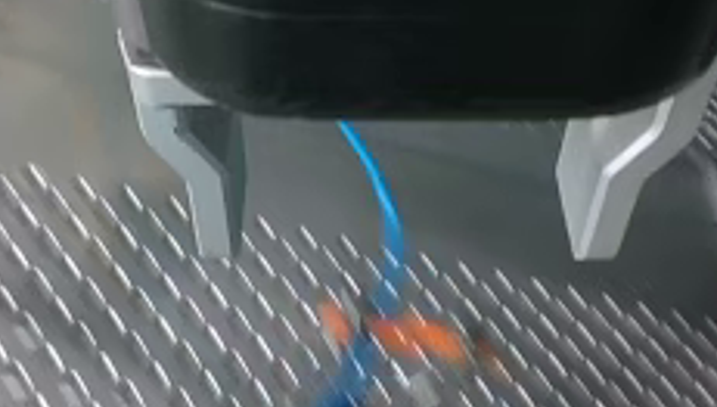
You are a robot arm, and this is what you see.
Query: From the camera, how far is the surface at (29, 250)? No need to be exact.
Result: 0.37 metres
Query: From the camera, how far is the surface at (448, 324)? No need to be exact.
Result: 0.43 metres
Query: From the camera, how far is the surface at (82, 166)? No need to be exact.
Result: 0.40 metres
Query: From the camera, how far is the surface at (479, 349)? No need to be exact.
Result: 0.42 metres
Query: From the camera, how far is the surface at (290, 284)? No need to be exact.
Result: 0.41 metres
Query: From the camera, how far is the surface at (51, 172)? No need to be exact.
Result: 0.40 metres
